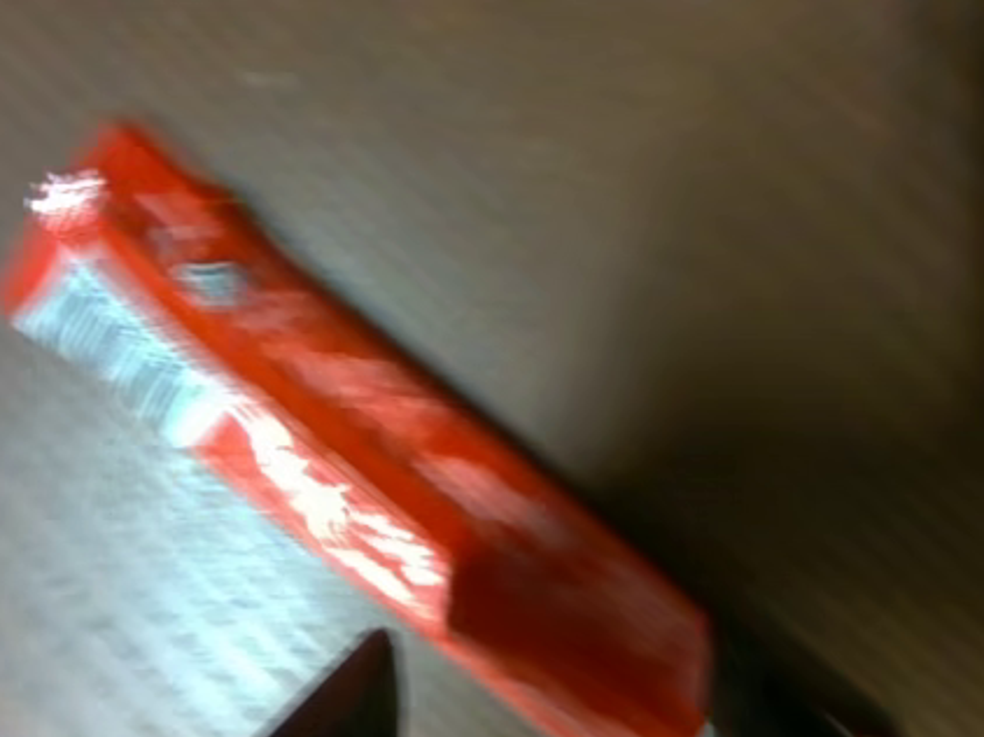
fingertips → the red stick packet at [150, 285] ... 0.077 m
